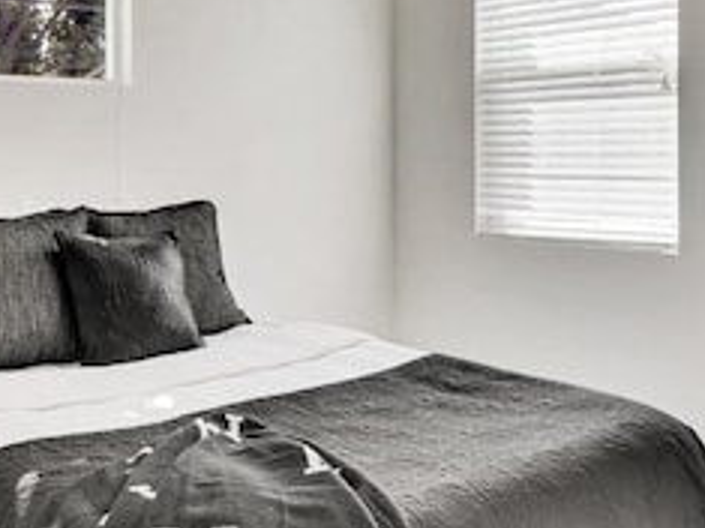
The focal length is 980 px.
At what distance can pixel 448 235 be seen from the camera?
425cm

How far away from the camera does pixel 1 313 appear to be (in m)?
2.51

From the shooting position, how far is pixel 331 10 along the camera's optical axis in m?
4.12

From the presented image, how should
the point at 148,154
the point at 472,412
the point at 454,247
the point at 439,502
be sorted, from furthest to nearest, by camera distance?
the point at 454,247 > the point at 148,154 > the point at 472,412 > the point at 439,502

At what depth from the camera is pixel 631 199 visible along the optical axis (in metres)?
3.64

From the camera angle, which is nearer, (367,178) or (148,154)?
(148,154)

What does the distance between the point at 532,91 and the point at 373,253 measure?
3.34 ft

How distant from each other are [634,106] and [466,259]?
967 millimetres

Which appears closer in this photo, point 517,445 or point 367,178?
point 517,445

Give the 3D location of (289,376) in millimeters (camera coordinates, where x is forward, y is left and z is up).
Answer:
(2499, 164, -279)

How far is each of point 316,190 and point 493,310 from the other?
0.88 meters

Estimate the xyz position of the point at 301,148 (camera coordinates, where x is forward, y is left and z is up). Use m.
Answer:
(4.05, 0.22, 0.49)

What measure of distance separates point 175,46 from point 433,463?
2.23 m

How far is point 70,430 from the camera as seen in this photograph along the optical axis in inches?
78.5

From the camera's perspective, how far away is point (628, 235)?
12.0 ft

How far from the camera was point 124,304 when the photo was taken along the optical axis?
264cm

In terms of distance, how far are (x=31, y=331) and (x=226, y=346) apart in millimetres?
561

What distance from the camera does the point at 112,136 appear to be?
3425 millimetres

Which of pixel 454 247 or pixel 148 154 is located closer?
pixel 148 154

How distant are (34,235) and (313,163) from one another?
1.64 metres

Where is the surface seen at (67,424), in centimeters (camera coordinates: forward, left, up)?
(203, 60, -33)

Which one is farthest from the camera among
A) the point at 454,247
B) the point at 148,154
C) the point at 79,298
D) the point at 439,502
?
the point at 454,247

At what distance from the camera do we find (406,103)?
438 centimetres
